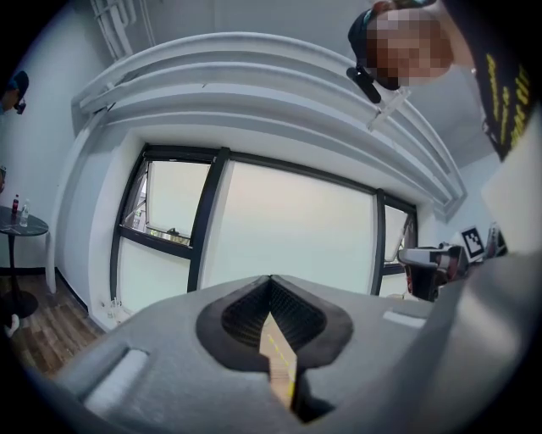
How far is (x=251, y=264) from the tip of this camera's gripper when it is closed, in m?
0.925

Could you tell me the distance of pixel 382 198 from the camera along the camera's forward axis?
1.167 m

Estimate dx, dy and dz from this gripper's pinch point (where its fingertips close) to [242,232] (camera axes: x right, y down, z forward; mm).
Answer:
(-236, 82, 884)

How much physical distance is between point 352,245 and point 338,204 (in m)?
0.421

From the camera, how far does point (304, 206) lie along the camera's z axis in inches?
43.22

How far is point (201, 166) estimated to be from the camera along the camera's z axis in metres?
1.047

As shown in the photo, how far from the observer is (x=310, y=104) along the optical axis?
70.8cm

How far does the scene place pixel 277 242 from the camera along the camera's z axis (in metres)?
1.014

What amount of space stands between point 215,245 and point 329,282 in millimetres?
1031

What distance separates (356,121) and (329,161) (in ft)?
1.257

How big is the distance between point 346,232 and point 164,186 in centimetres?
184.9

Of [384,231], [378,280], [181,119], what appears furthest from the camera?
[384,231]

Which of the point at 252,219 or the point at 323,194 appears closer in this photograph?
the point at 252,219

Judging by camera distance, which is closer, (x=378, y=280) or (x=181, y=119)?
(x=181, y=119)

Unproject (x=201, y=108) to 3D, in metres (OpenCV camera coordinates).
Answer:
(-0.559, -0.849, 0.767)

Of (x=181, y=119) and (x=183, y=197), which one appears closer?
(x=181, y=119)

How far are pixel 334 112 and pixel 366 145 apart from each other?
1.537ft

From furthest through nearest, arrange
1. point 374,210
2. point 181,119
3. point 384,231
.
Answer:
point 374,210, point 384,231, point 181,119

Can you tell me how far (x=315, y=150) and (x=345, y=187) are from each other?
0.583 metres

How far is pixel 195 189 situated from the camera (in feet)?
3.507

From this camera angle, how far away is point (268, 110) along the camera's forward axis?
0.812 metres

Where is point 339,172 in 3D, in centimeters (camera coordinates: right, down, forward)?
(63.6, -40.6, 109.1)

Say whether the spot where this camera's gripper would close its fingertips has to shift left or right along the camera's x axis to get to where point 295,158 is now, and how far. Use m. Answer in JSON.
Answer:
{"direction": "right", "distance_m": 0.194}

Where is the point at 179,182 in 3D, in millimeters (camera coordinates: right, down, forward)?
(-887, -317, 1056)

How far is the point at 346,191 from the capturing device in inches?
46.97

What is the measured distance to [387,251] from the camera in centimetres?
135.6

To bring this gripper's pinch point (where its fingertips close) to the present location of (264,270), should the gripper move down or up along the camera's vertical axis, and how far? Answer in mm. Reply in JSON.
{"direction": "down", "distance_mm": 382}
